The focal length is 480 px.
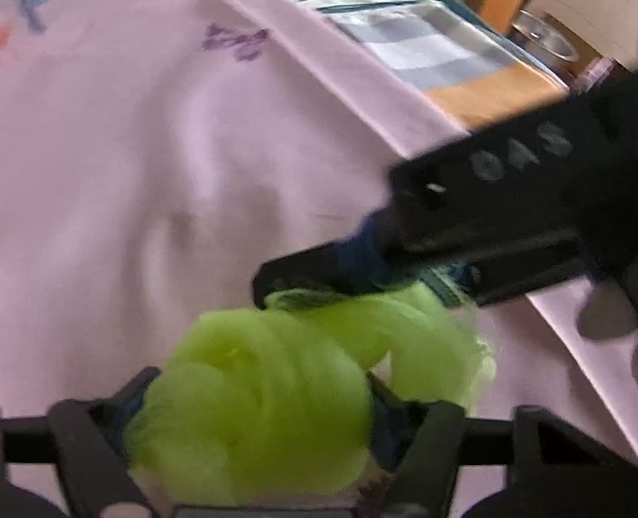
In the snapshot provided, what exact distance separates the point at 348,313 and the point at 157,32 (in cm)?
27.2

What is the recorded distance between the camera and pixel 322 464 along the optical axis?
11.9 cm

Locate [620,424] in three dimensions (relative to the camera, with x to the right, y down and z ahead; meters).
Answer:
(0.167, 0.089, 0.210)

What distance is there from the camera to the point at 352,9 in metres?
0.587

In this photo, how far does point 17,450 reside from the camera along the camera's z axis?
7.9 centimetres

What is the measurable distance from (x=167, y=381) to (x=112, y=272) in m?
0.092

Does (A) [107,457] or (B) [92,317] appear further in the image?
(B) [92,317]

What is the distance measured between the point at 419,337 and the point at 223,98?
19.7cm

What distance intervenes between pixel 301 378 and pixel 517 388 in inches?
5.43

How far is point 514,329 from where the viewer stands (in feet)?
0.740

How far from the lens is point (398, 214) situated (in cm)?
10.5

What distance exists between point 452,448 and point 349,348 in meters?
0.053

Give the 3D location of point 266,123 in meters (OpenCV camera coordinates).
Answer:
(-0.029, -0.078, 0.264)

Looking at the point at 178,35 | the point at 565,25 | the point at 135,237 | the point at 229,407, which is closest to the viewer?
the point at 229,407

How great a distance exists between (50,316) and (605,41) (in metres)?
2.541

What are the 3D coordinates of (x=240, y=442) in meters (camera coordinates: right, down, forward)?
(-0.019, 0.047, 0.115)

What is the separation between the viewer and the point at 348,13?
57.7 centimetres

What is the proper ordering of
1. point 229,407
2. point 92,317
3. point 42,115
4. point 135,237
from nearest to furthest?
point 229,407 → point 92,317 → point 135,237 → point 42,115

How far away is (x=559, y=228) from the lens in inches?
3.60

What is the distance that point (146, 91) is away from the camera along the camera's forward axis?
0.856ft

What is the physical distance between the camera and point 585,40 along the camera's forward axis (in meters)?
1.941

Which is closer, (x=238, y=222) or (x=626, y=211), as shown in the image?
(x=626, y=211)
